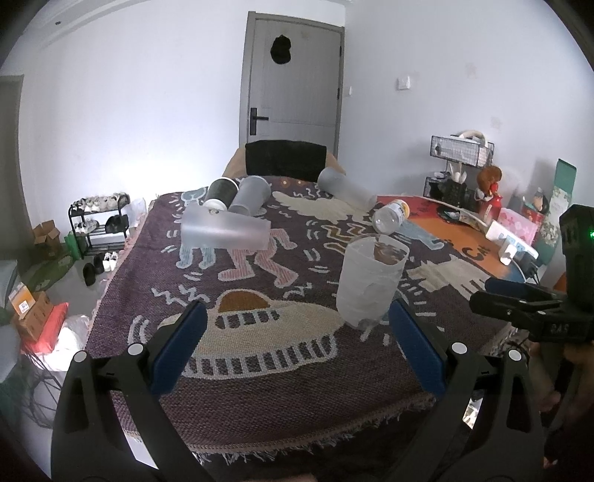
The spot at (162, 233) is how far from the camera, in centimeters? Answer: 44.5 cm
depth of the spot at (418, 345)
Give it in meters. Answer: 0.075 m
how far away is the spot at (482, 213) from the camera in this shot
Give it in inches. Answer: 23.1 in
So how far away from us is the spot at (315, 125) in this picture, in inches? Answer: 73.5 in
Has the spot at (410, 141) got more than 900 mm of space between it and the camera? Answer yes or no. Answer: yes
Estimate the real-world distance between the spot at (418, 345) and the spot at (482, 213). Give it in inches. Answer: 31.0 in
